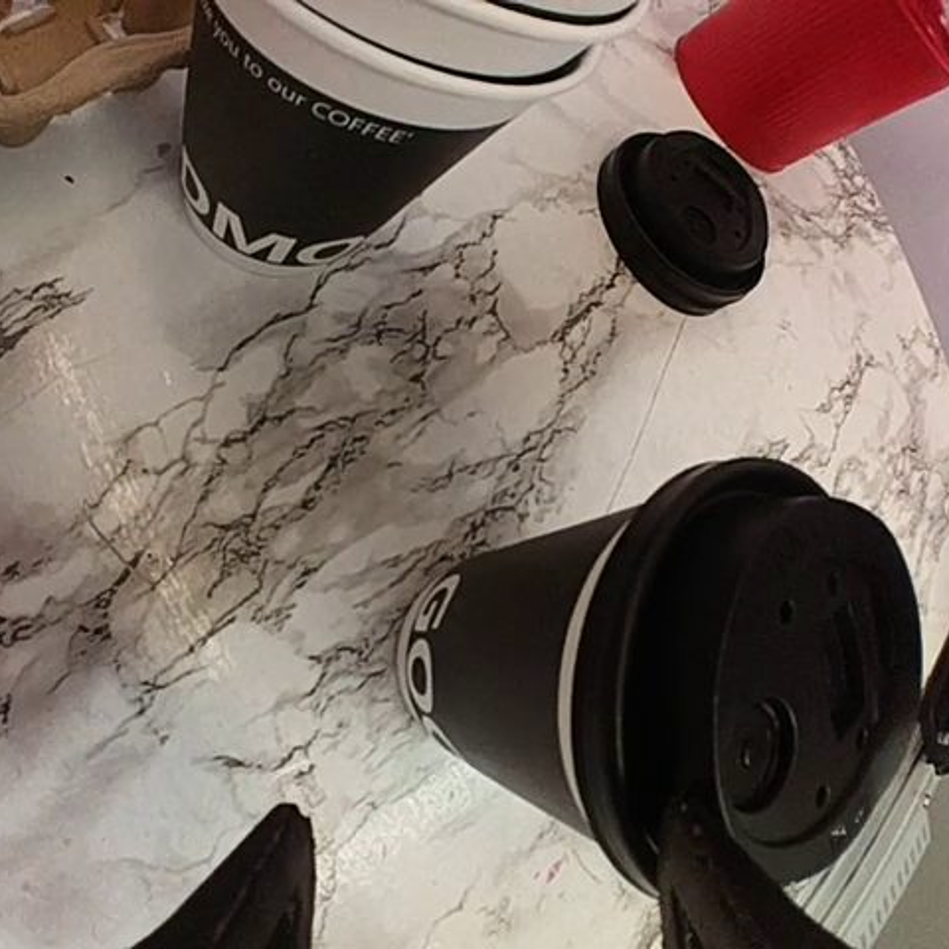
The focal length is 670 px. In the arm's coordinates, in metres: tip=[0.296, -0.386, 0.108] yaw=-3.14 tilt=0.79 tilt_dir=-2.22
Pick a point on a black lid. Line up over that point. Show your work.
Black lid: pixel (679, 206)
Where the gripper would land: (305, 728)
Error right in the picture ≈ 0.140 m
Error up in the picture ≈ 0.194 m
Picture right, in the arm's axes = (cos(yaw), sin(yaw)) = (cos(-3.14), sin(-3.14)) = (-1.000, -0.002)
Picture up, in the arm's axes = (-sin(yaw), cos(yaw)) = (0.002, -1.000)
Move = error right * picture right + error up * picture up = 0.140 * (-1.000, -0.002) + 0.194 * (0.002, -1.000) = (-0.140, -0.194) m
Goal = tip + move = (0.296, -0.386) + (-0.140, -0.194) = (0.156, -0.580) m
Distance to move = sqrt((-0.140)^2 + (-0.194)^2) = 0.239 m
Lined up before the move (within 0.02 m)? 0.239 >= 0.02, so no
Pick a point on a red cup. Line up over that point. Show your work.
Red cup: pixel (785, 78)
Where the gripper would land: (305, 728)
Error right in the picture ≈ 0.215 m
Error up in the picture ≈ 0.295 m
Picture right, in the arm's axes = (cos(yaw), sin(yaw)) = (cos(-3.14), sin(-3.14)) = (-1.000, -0.002)
Picture up, in the arm's axes = (-sin(yaw), cos(yaw)) = (0.002, -1.000)
Move = error right * picture right + error up * picture up = 0.215 * (-1.000, -0.002) + 0.295 * (0.002, -1.000) = (-0.214, -0.295) m
Goal = tip + move = (0.296, -0.386) + (-0.214, -0.295) = (0.082, -0.681) m
Distance to move = sqrt((-0.214)^2 + (-0.295)^2) = 0.364 m
Lined up before the move (within 0.02 m)? 0.364 >= 0.02, so no
